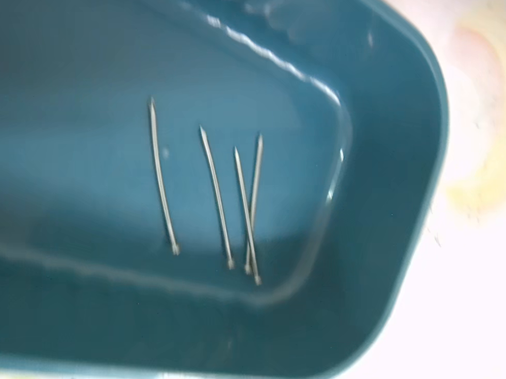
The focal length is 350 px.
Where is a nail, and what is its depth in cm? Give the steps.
Location: (230, 264)
Endpoints: (203, 128), (231, 269)
Span in the image = √((231 - 203)² + (269 - 128)²) = 144 px
True span ≈ 7.7 cm
Distance = focal length · true span / span in the image = 350 · 7.7 / 144 = 18.7 cm
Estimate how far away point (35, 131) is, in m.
0.157
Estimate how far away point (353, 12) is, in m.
0.149
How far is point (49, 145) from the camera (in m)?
0.160
